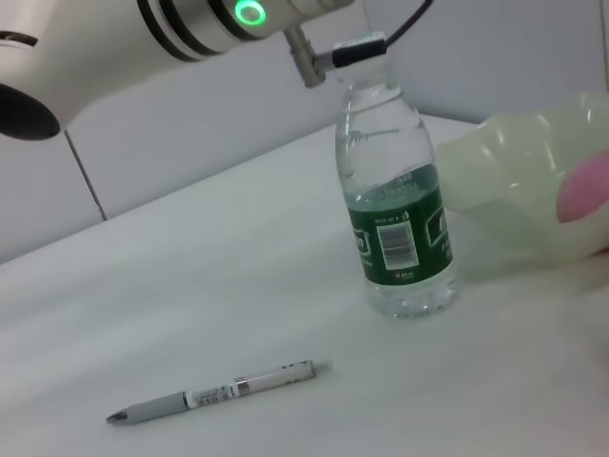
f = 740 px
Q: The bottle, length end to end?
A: 16.6 cm
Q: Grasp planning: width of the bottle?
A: 5.9 cm
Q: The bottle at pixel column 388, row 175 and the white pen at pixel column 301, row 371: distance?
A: 13.2 cm
